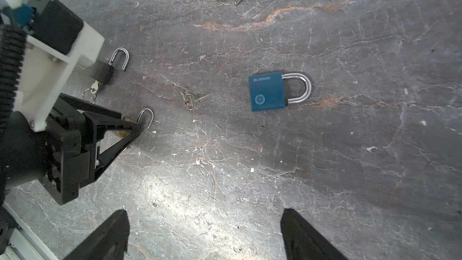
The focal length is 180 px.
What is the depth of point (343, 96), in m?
0.184
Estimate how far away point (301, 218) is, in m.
0.083
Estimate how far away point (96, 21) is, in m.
0.298
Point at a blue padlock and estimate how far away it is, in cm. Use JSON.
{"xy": [265, 84], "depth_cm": 19.3}
